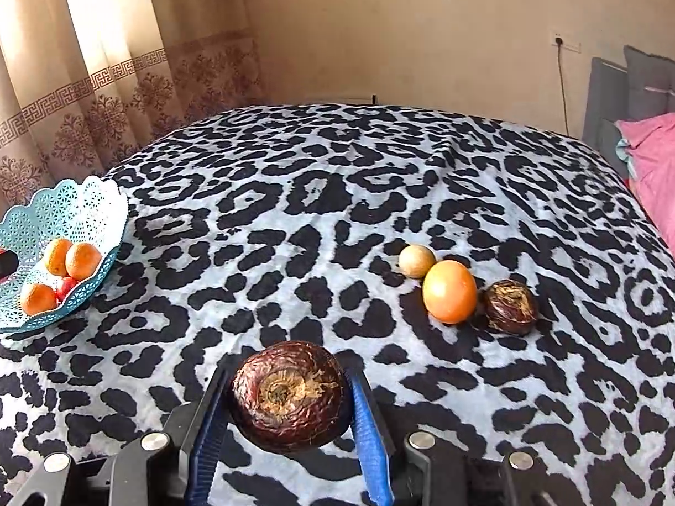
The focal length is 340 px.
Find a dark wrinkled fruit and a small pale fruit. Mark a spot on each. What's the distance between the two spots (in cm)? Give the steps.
Dark wrinkled fruit: at (289, 403), depth ~ 10.4 cm
Small pale fruit: at (417, 261), depth ~ 23.2 cm
Offset in the image plane ~ 10.8 cm
Depth offset = 23.2 - 10.4 = 12.8 cm
Total distance = sqrt(offset in the image plane**2 + depth offset**2) = sqrt(10.8**2 + 12.8**2) = 16.7 cm
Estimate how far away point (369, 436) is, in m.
0.087
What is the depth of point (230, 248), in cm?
29.7
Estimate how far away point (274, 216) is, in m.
0.320
